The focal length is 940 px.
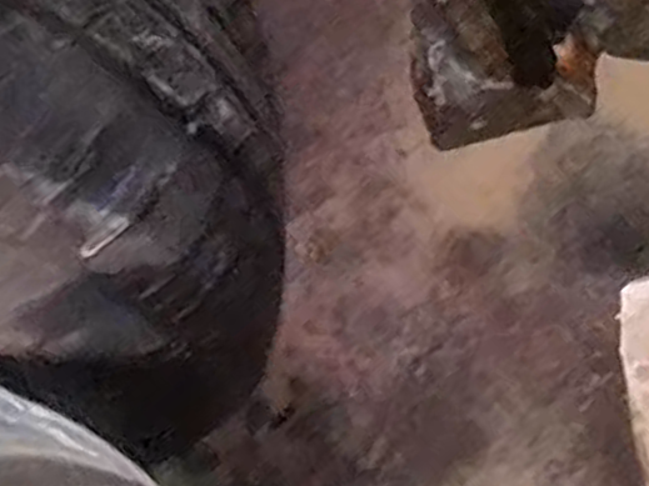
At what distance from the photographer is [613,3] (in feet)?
1.05

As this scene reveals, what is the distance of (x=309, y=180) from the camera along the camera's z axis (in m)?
0.69

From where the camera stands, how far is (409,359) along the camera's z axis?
0.62 metres

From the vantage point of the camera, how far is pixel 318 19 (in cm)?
76.9

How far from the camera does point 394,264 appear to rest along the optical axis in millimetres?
658

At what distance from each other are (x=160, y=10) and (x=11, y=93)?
0.07 metres

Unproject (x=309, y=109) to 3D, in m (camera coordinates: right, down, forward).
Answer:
(-0.009, -0.102, 0.715)

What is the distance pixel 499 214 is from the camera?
660 mm

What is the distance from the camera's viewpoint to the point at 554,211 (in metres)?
0.66

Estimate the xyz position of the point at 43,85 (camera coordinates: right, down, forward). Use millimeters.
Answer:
(-66, -37, 226)

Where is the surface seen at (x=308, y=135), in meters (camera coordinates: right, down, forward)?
(-0.009, -0.081, 0.705)

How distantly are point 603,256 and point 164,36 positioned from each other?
0.45 metres

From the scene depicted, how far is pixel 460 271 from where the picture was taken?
2.132 ft

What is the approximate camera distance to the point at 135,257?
26.6 centimetres

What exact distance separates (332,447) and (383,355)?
0.227ft
